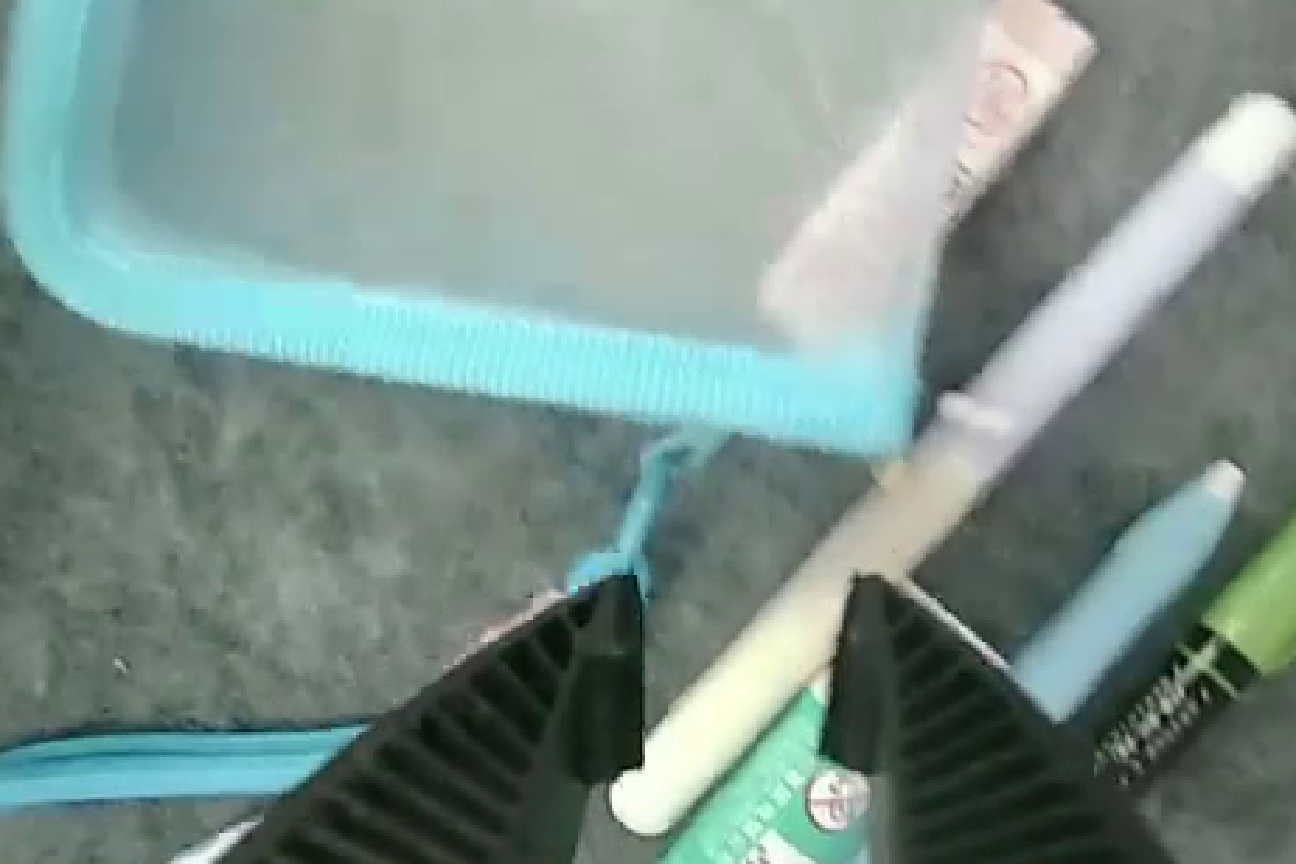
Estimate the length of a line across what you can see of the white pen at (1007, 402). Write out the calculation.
Real size ≈ 14.2 cm
Endpoints: (619, 819), (1285, 105)
Size in pixels = √((1285 − 619)² + (819 − 105)²) = 976 px
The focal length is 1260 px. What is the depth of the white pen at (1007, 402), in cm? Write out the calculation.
Depth = focal length × real size / size in pixels = 1260 × 14.2 / 976 = 18.3 cm
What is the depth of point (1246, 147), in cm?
18.4
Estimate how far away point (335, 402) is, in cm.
18.7
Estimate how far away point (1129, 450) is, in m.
0.193
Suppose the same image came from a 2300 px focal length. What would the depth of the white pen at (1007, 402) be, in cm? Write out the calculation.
Depth = focal length × real size / size in pixels = 2300 × 14.2 / 976 = 33.5 cm
